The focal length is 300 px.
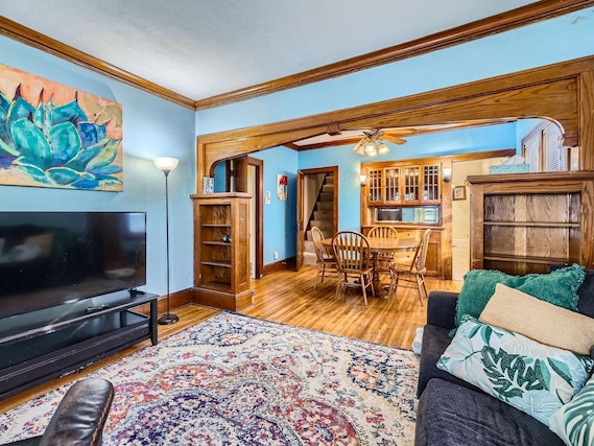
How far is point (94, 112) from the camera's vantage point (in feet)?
9.21

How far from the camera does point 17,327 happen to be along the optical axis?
1.97 m

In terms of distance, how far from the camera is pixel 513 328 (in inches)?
59.1

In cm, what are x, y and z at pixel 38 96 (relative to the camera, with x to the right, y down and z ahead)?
(-216, -105, 241)

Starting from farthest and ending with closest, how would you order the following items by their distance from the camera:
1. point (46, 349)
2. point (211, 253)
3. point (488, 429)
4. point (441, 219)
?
1. point (441, 219)
2. point (211, 253)
3. point (46, 349)
4. point (488, 429)

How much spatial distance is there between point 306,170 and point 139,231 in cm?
435

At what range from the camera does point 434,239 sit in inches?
211

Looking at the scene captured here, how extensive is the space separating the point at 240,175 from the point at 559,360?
446cm

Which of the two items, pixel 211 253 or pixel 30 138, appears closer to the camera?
pixel 30 138

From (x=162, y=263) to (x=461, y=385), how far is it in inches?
125

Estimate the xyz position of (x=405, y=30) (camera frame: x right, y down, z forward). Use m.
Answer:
(0.88, -1.57, 2.49)

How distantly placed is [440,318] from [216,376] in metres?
1.61

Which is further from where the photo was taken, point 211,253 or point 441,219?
point 441,219

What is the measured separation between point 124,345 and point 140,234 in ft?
3.20

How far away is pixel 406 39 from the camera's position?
2.61 meters

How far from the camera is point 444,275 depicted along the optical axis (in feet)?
17.4

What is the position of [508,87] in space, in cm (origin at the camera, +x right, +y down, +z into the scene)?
(162, -104, 237)

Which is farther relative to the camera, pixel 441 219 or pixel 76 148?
pixel 441 219

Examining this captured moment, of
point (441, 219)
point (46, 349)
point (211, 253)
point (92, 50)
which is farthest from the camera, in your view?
point (441, 219)

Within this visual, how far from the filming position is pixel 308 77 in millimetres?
3151

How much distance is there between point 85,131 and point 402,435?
343 centimetres

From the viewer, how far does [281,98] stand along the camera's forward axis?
11.1 ft

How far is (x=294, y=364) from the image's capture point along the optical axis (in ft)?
7.67
